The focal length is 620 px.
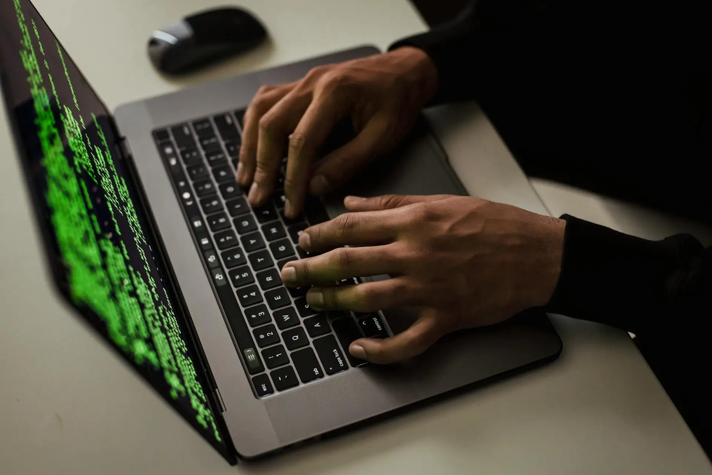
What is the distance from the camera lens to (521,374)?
630 millimetres

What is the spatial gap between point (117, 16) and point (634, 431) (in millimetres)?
843

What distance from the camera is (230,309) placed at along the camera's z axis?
0.65 m

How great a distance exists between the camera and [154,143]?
77 centimetres

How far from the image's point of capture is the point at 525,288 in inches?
25.3

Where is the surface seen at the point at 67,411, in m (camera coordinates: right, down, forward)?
(-0.28, 0.17, 0.60)

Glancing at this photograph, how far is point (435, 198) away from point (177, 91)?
374 millimetres

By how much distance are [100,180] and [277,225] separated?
0.22 m

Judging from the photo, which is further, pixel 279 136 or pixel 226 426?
pixel 279 136

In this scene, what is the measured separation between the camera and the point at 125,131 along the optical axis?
775mm

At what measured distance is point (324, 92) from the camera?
76 cm

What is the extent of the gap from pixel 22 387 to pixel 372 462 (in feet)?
1.16

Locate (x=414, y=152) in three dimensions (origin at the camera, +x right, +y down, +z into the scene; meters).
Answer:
(0.08, -0.11, 0.80)

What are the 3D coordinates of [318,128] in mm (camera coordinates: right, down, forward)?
(-45, -130, 745)

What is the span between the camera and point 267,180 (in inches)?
28.8

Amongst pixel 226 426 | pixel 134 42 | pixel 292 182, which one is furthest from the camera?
pixel 134 42

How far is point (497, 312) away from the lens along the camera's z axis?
636 millimetres

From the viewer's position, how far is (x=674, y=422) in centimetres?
61

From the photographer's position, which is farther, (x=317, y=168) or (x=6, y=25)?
(x=317, y=168)

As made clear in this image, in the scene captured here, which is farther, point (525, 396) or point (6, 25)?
point (525, 396)

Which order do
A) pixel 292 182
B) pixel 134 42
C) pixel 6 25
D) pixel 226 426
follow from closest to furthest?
pixel 6 25 → pixel 226 426 → pixel 292 182 → pixel 134 42

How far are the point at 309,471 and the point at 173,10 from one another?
68 centimetres

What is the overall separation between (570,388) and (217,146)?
0.50 metres
